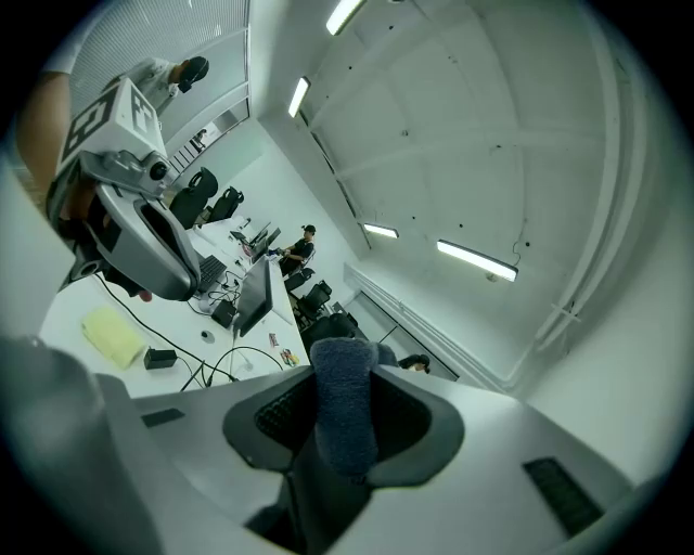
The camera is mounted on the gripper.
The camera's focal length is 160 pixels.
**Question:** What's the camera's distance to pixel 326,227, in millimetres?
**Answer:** 4713

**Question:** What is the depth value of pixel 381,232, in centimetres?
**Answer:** 346.3

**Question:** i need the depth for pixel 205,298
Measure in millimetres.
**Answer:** 656

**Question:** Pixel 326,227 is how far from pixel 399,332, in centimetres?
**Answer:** 354.6

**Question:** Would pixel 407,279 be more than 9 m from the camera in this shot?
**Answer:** No.

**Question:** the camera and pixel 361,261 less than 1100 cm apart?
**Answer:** Yes.

